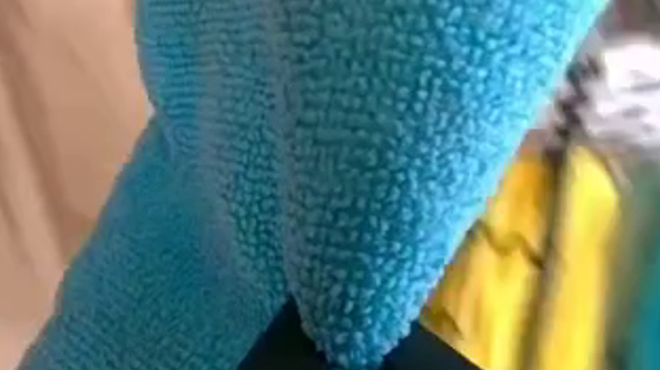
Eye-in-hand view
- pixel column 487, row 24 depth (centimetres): 8
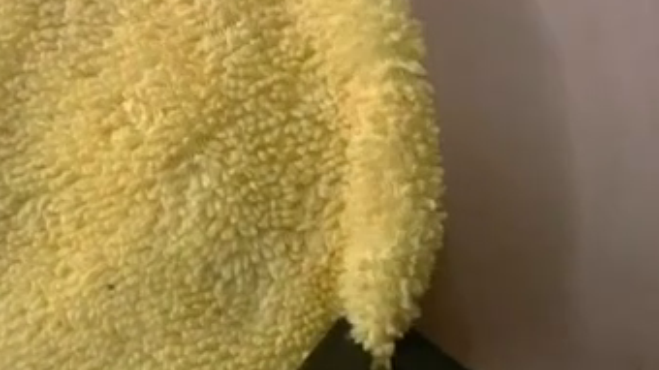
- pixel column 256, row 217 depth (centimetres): 11
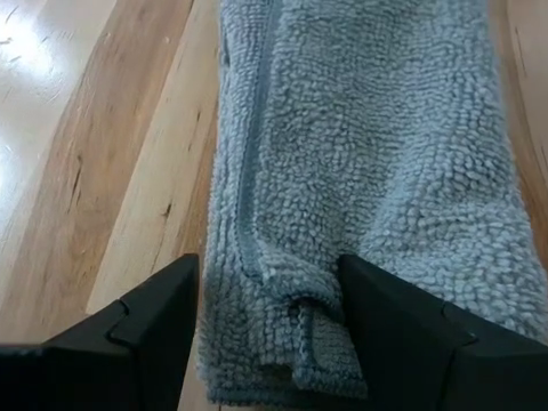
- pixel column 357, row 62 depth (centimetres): 14
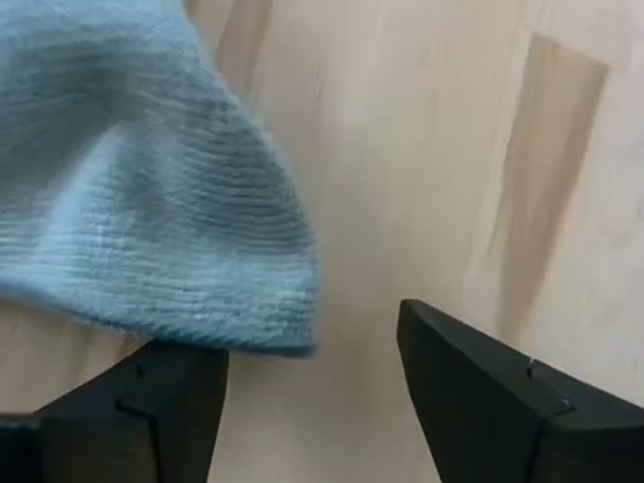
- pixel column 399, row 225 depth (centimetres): 14
